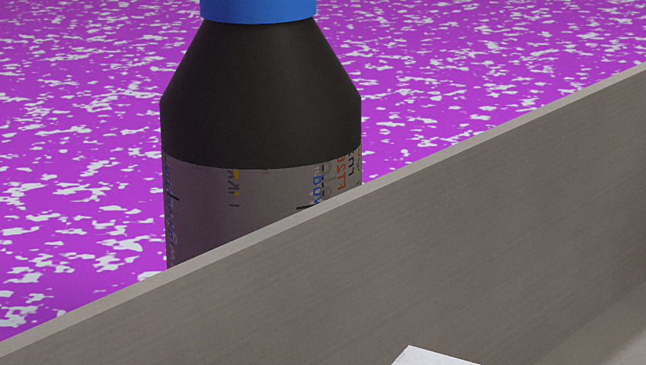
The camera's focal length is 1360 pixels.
Of the point at (87, 123) and the point at (494, 267), the more remote from the camera is the point at (87, 123).
A straight line from the point at (553, 207) to the point at (502, 250) would be 3 cm long.
The camera sees the point at (515, 181) at a depth of 35 cm.
Looking at the point at (145, 282) and the point at (553, 207), what sits nearer the lens is the point at (145, 282).
